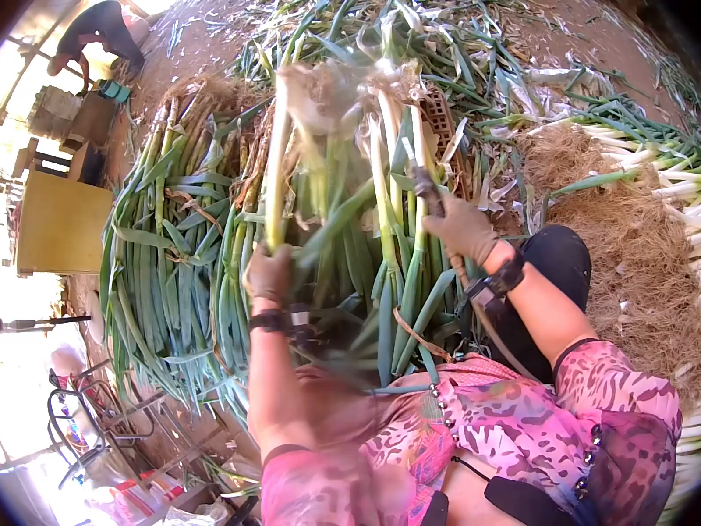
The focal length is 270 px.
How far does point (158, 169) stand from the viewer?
57.2 centimetres

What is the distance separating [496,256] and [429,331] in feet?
1.054

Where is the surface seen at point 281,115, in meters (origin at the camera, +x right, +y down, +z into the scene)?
(-0.138, -0.296, 0.470)

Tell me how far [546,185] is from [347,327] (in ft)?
2.661

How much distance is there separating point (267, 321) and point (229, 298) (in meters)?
0.239

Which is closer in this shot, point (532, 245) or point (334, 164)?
point (532, 245)

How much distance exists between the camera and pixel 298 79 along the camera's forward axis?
50.7 cm

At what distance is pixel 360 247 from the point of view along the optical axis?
61.1 centimetres

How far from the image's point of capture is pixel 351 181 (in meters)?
0.619

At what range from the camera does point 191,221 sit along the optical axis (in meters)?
0.591

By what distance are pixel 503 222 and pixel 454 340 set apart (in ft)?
1.486

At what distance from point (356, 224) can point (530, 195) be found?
2.241 feet

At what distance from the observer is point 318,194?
23.38 inches

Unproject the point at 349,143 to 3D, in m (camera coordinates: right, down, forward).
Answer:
(-0.003, -0.292, 0.616)

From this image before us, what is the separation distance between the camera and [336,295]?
0.643m

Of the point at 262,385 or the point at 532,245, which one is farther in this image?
the point at 532,245

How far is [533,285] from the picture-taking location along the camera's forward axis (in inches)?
12.36

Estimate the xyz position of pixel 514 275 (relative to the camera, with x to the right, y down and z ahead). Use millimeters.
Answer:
(229, 18, 327)

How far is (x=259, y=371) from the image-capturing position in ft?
1.199

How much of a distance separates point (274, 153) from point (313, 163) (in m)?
0.126

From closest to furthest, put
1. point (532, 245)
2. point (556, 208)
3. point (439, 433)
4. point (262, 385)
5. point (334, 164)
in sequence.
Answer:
point (439, 433) → point (262, 385) → point (532, 245) → point (334, 164) → point (556, 208)

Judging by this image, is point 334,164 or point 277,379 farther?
point 334,164

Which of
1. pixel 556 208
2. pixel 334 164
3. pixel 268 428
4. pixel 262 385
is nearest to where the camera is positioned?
pixel 268 428
